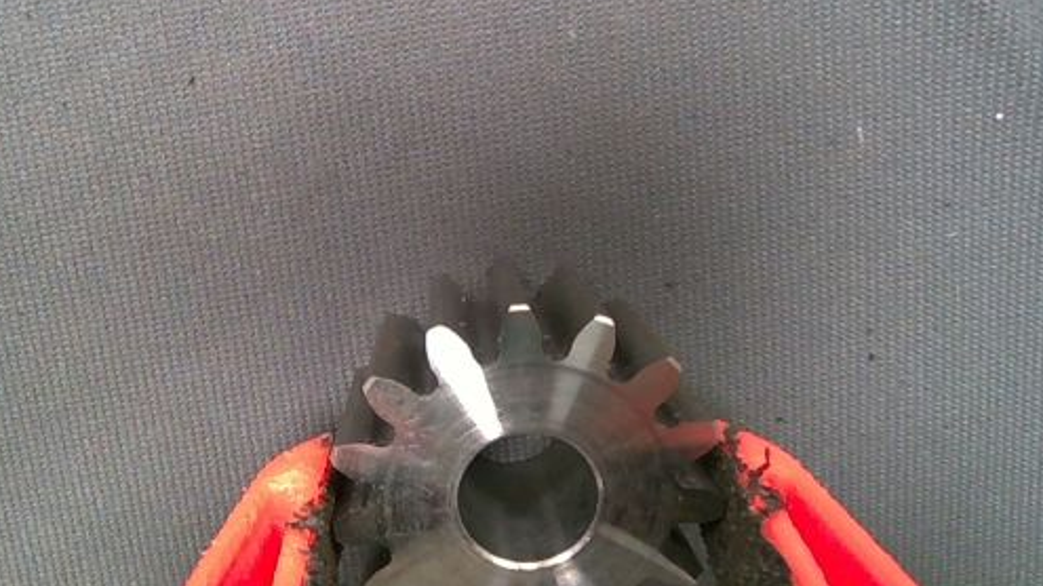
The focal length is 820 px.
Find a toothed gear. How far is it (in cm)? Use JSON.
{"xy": [529, 492], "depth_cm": 9.3}
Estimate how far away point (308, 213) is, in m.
0.10
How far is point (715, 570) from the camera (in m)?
0.09
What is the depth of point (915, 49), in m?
0.10
